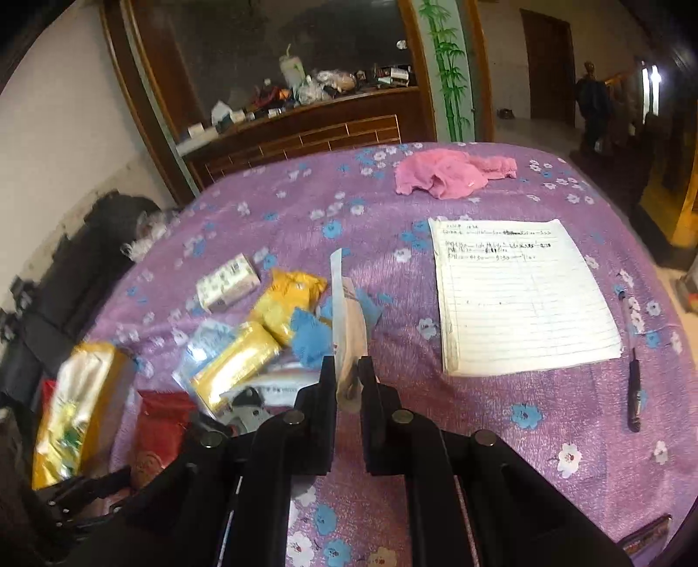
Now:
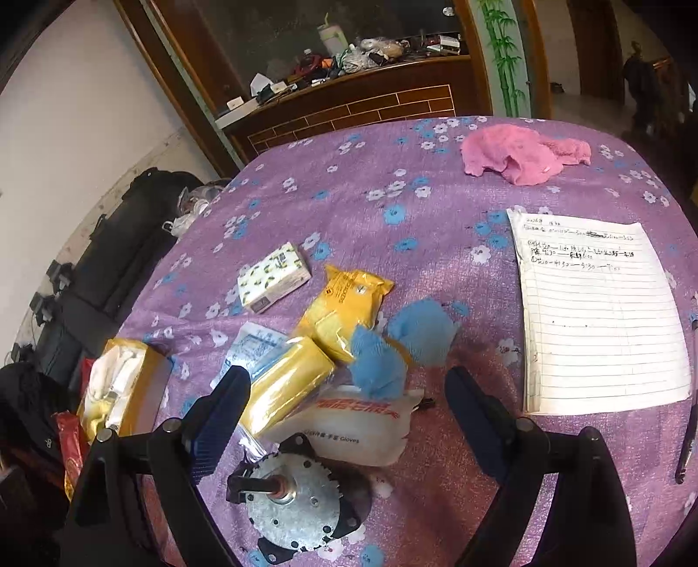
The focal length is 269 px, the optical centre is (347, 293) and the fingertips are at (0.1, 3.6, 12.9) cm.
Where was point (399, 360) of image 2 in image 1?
[330, 335]
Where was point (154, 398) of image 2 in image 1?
[120, 397]
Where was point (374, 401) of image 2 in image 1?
[312, 368]
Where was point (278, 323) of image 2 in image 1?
[232, 319]
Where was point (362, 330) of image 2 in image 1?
[299, 311]
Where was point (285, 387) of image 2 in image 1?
[238, 364]
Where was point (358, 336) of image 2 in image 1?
[296, 316]
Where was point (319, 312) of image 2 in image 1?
[266, 304]
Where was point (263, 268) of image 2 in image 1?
[219, 275]
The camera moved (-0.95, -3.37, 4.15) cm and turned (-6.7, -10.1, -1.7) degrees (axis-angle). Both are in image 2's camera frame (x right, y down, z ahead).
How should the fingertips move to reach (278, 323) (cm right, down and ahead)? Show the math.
Same point in image 1: (232, 319)
Lens distortion: small
Corrected for the turn = (232, 319) rotated by (6.7, 10.1, 1.7) degrees = (285, 284)
Disparity in y = 284 - 323 = -39 px
Pixels from centre = 284 - 293 = -9 px
Depth = (focal length * move down - pixels from centre * move ahead) / disparity = (269 * (-3.37) - (-9) * 4.15) / (-39) = (-906.53 - (-37.35)) / (-39) = -869.18 / (-39) = 22.3 cm
Right of the camera ≈ -5.9 cm
Down from the camera ≈ 2.6 cm
From the fingertips = (right, down, depth) - fingertips = (-5.9, 2.6, 22.3) - (0.1, 3.6, 12.9) = (-6.0, -1.0, 9.4) cm
Would the fingertips close on that exact spot? no
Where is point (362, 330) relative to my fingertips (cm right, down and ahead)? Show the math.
Same point in image 1: (299, 311)
Lens distortion: small
Corrected for the turn = (299, 311) rotated by (6.7, 10.1, 1.7) degrees = (347, 279)
Disparity in y = 279 - 330 = -51 px
Pixels from centre = 279 - 293 = -14 px
Depth = (focal length * move down - pixels from centre * move ahead) / disparity = (269 * (-3.37) - (-14) * 4.15) / (-51) = (-906.53 - (-58.1)) / (-51) = -848.43 / (-51) = 16.6 cm
Right of the camera = (x - centre x) * depth / focal length = (362 - 347) * 16.6 / 269 = 0.9 cm
Down from the camera = (y - centre y) * depth / focal length = (330 - 293) * 16.6 / 269 = 2.3 cm
From the fingertips = (right, down, depth) - fingertips = (0.9, 2.3, 16.6) - (0.1, 3.6, 12.9) = (0.8, -1.3, 3.7) cm
Would the fingertips close on that exact spot? no
